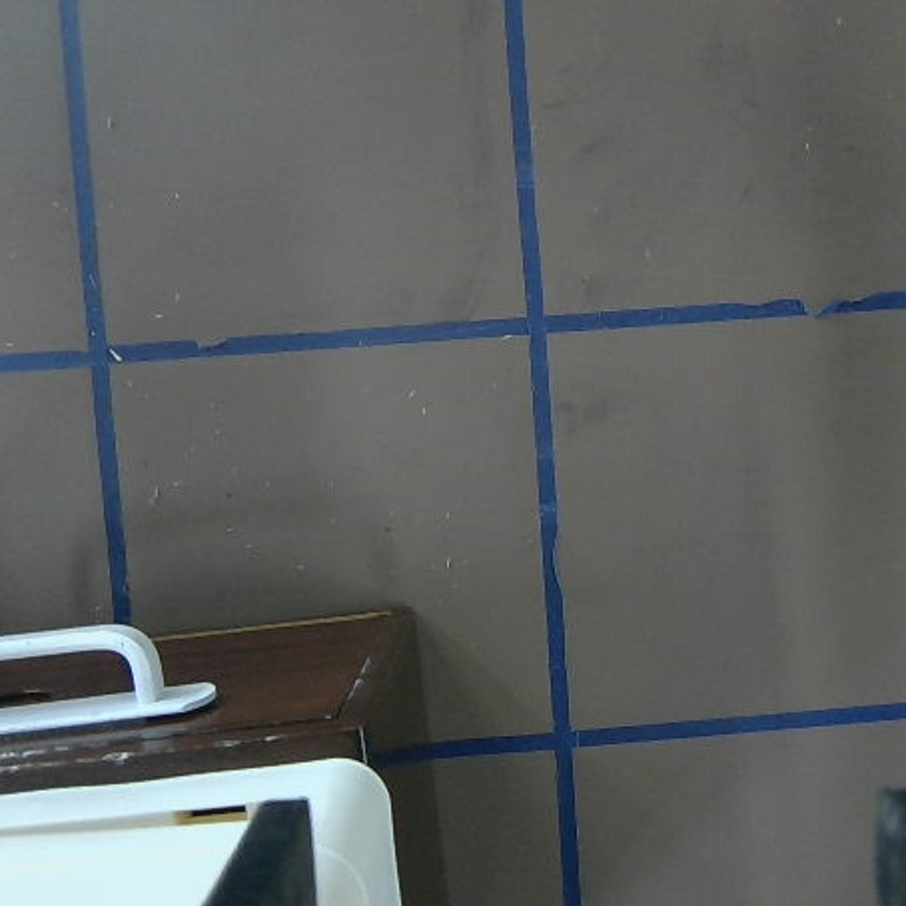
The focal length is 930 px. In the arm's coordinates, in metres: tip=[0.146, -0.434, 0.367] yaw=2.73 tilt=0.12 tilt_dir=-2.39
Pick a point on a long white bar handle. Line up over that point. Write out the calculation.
Long white bar handle: at (148, 699)
Spot straight below the gripper: (517, 585)
Gap right in the image ≈ -0.148 m
Gap up in the image ≈ -0.021 m
Image right, in the arm's axes = (cos(yaw), sin(yaw)) = (cos(2.73), sin(2.73)) = (-0.916, 0.400)
Image up, in the arm's axes = (-sin(yaw), cos(yaw)) = (-0.400, -0.916)
Move = gap right × image right + gap up × image up = -0.148 × (-0.916, 0.400) + (-0.021) × (-0.400, -0.916) = (0.144, -0.040) m
Goal = tip + move = (0.146, -0.434) + (0.144, -0.040) = (0.290, -0.474) m
Length of the move = √(0.144² + (-0.040)²) = 0.149 m
Lined up already (within 0.02 m)? 0.149 ≥ 0.02, so no
